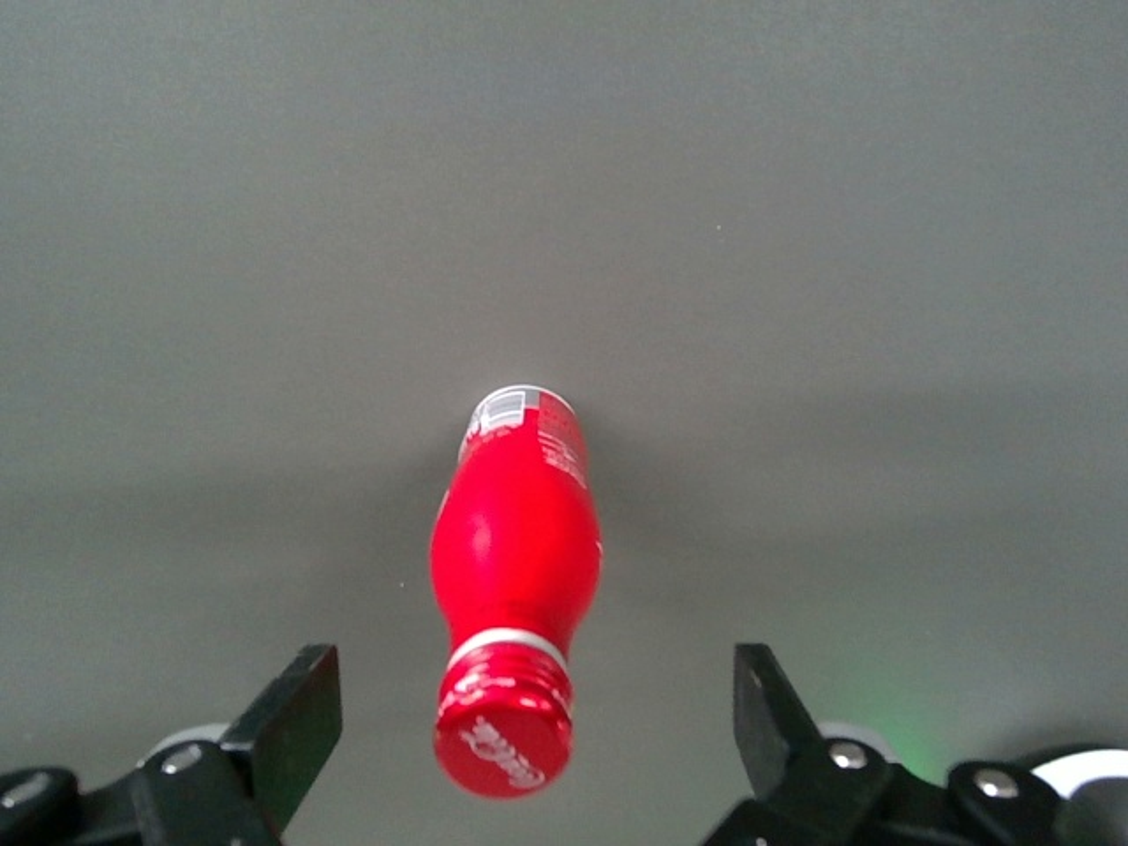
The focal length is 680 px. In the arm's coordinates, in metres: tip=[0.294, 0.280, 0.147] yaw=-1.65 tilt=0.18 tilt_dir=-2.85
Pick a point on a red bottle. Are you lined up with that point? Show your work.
Red bottle: at (515, 545)
Where the gripper would land: (529, 657)
Gap right in the picture ≈ -0.003 m
Gap up in the picture ≈ 0.013 m
Picture right, in the arm's axes = (cos(yaw), sin(yaw)) = (cos(-1.65), sin(-1.65)) = (-0.079, -0.997)
Picture up, in the arm's axes = (-sin(yaw), cos(yaw)) = (0.997, -0.079)
Move = gap right × picture right + gap up × picture up = -0.003 × (-0.079, -0.997) + 0.013 × (0.997, -0.079) = (0.013, 0.002) m
Goal = tip + move = (0.294, 0.280) + (0.013, 0.002) = (0.307, 0.282) m
Distance to move = √(0.013² + 0.002²) = 0.013 m
Lined up (within 0.02 m)? 0.013 < 0.02, so yes
